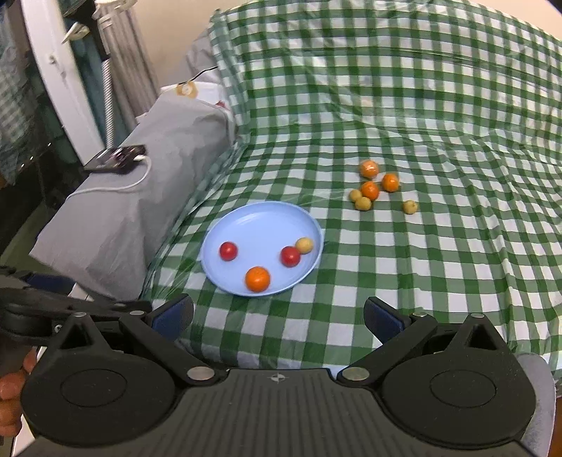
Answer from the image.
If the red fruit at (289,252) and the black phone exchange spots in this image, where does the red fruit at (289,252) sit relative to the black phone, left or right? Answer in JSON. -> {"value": "left"}
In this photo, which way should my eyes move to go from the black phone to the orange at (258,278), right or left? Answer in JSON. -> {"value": "right"}
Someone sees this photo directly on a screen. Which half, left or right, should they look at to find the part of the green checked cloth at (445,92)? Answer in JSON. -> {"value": "right"}
